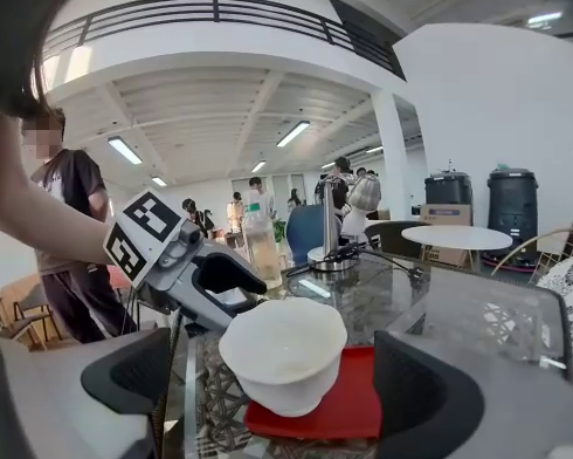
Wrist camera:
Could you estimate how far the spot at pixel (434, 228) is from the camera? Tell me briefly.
The spot at pixel (434, 228) appears at a camera distance of 30.4 inches.

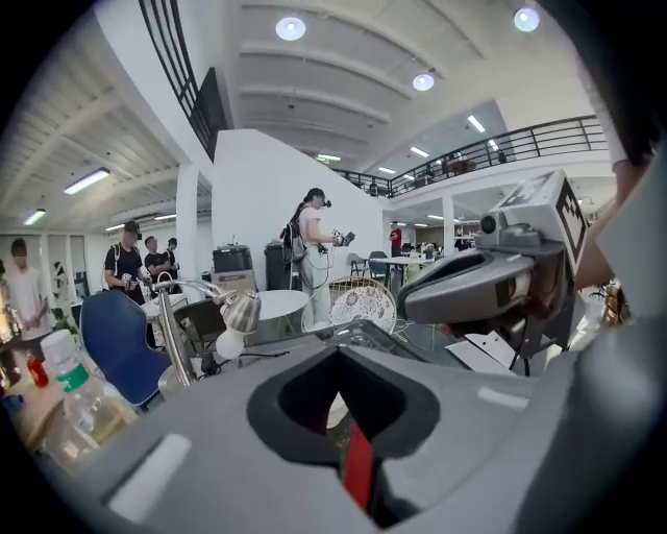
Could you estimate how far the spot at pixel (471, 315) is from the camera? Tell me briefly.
The spot at pixel (471, 315) appears at a camera distance of 3.1 inches.

